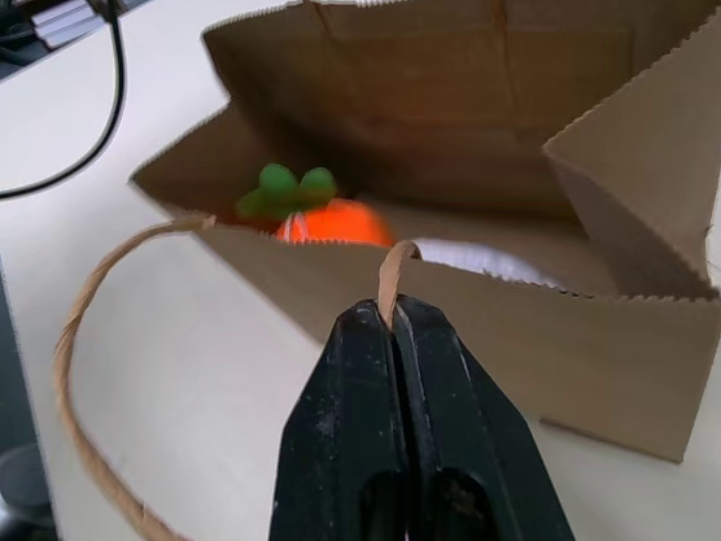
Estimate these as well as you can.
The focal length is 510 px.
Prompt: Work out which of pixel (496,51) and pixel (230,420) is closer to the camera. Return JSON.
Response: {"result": "pixel (496,51)"}

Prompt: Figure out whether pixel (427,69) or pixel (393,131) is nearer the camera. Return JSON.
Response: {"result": "pixel (427,69)"}

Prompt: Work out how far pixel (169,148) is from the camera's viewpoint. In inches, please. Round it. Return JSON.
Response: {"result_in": 11}

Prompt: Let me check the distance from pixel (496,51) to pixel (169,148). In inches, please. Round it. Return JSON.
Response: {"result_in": 7}

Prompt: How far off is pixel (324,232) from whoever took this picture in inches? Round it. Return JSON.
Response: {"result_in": 11}

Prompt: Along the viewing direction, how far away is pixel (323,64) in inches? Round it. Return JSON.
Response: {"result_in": 10}

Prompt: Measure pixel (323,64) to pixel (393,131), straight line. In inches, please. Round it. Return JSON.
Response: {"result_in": 2}

